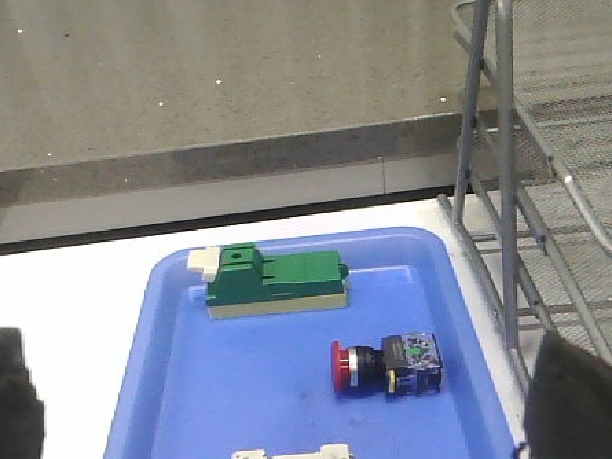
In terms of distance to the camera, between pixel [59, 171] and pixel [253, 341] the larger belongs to pixel [59, 171].
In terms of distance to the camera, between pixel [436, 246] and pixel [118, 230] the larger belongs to pixel [118, 230].
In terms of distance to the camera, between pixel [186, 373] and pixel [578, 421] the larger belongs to pixel [186, 373].
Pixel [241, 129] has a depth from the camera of 25.7 in.
